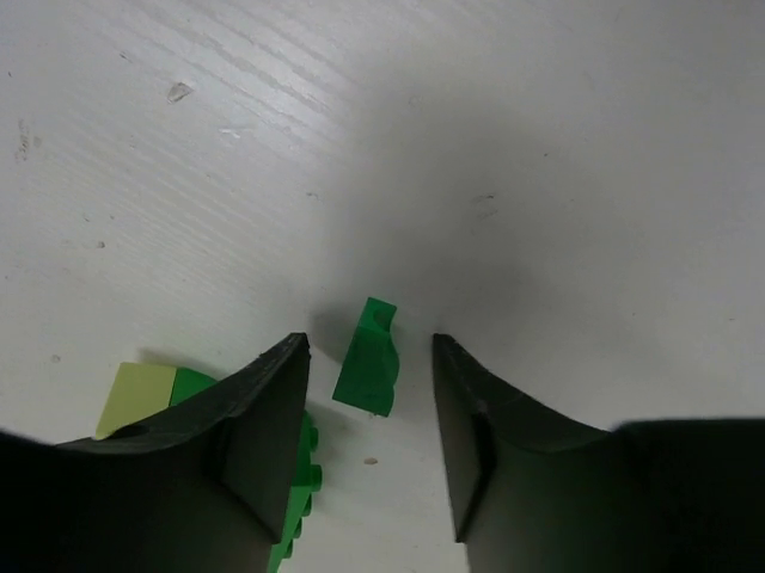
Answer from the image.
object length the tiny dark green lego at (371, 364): 3.4cm
